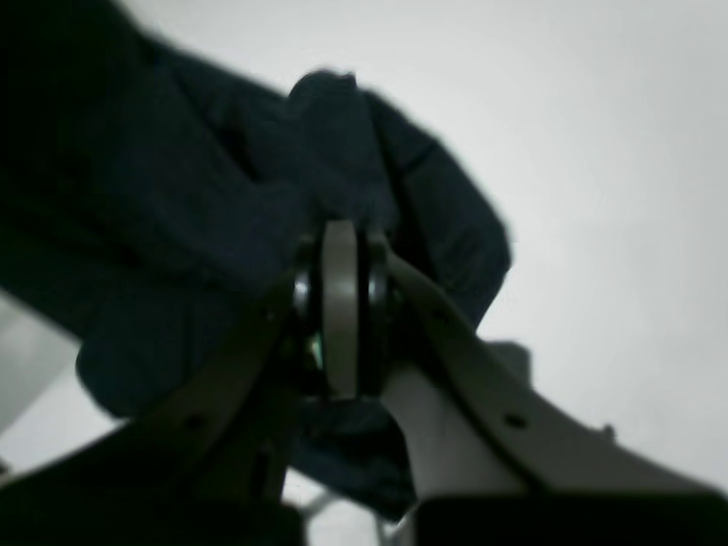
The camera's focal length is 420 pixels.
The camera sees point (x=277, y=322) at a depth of 8.4 centimetres.
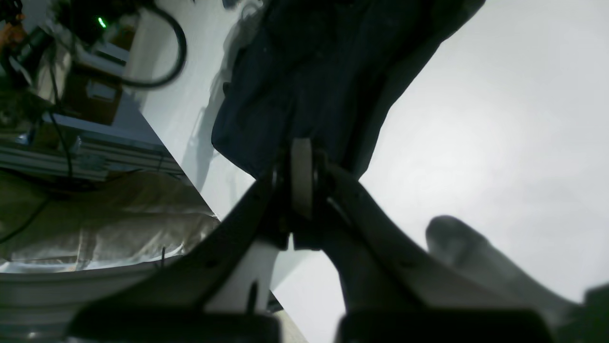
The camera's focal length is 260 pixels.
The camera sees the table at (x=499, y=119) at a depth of 19.2 centimetres.
